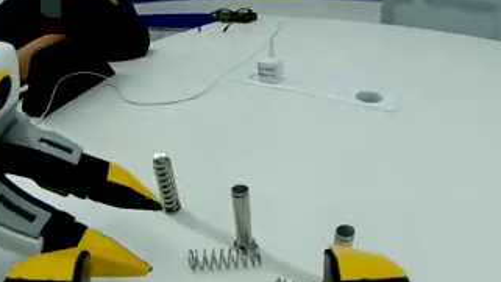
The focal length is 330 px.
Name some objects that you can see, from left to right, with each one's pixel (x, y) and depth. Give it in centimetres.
1. metal spring: [163, 167]; 26.4 cm
2. black eyeglasses: [227, 16]; 113.1 cm
3. metal spring: [233, 257]; 22.1 cm
4. metal cylinder pin: [244, 239]; 22.3 cm
5. white power adapter: [270, 69]; 52.7 cm
6. metal cylinder pin: [344, 236]; 15.8 cm

